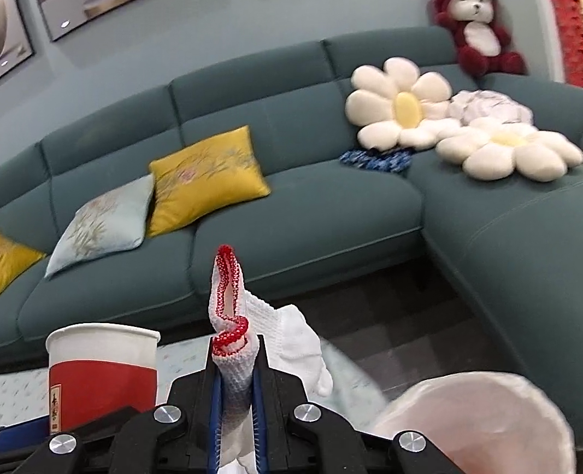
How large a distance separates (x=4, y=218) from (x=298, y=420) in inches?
74.80

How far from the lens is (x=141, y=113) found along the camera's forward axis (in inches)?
52.12

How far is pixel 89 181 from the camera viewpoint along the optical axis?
131.6 cm

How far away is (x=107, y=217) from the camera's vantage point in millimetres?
1040

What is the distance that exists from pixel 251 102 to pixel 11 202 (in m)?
1.318

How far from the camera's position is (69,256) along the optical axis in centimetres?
99.1

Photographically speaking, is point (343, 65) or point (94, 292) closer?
point (94, 292)

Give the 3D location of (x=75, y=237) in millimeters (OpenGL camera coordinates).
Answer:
(-744, 10, -1010)

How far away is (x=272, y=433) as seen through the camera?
7.1 cm

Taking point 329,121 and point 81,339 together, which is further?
point 329,121

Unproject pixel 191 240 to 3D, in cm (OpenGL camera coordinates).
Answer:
(-30.7, -1.0, -101.7)

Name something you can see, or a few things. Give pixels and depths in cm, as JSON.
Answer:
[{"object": "red cuff", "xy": [235, 334], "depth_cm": 9.8}, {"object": "teal sofa", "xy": [290, 203], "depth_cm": 100.4}, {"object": "white-lined trash bag", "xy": [487, 433], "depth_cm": 34.7}]

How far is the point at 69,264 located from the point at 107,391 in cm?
110.0

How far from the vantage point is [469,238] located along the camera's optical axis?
722 millimetres

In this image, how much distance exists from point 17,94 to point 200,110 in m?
1.030

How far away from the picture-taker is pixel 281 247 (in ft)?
2.977

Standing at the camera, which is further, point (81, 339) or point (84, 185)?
point (84, 185)

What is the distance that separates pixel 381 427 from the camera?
0.311m
